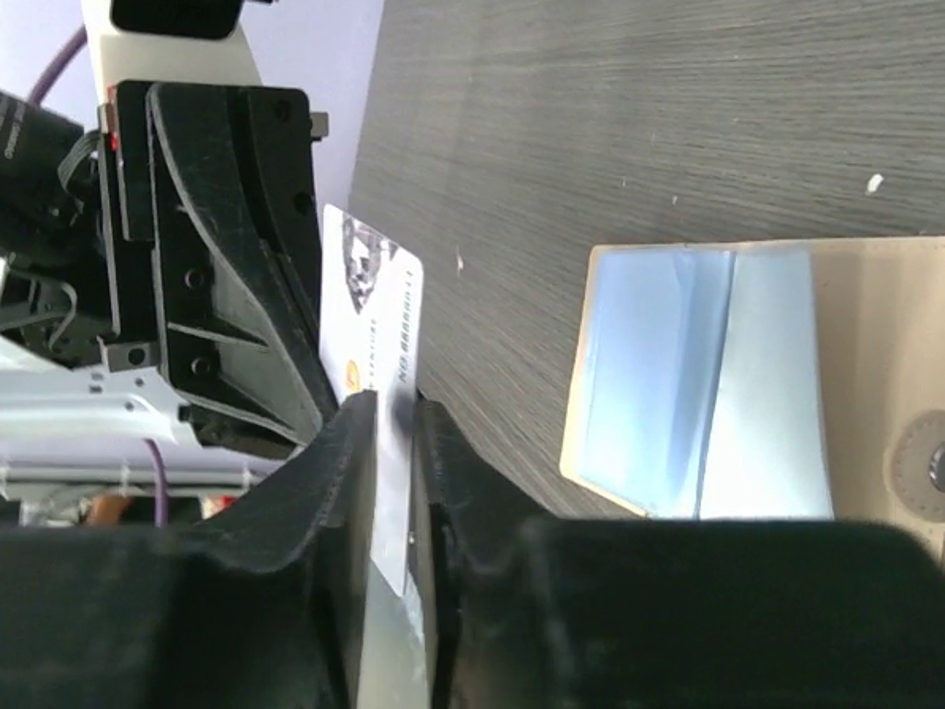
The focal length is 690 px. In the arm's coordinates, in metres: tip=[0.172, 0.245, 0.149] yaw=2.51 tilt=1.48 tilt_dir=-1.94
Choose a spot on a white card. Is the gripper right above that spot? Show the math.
White card: pixel (373, 272)
Where the gripper would land: (805, 454)
Offset right in the picture ≈ 0.007 m, ignoring height (the point only appears left of the landing spot because of the viewpoint)
Offset up in the picture ≈ 0.030 m
Picture right, in the arm's axes = (cos(yaw), sin(yaw)) = (cos(2.51), sin(2.51)) = (-0.807, 0.590)
Picture up, in the arm's axes = (-sin(yaw), cos(yaw)) = (-0.590, -0.807)
Move = offset right × picture right + offset up × picture up = 0.007 × (-0.807, 0.590) + 0.030 × (-0.590, -0.807) = (-0.023, -0.020) m
Target = tip + move = (0.172, 0.245) + (-0.023, -0.020) = (0.149, 0.225) m
Distance to move = √((-0.023)² + (-0.020)²) = 0.030 m
Lined up (within 0.02 m)? 0.030 ≥ 0.02, so no
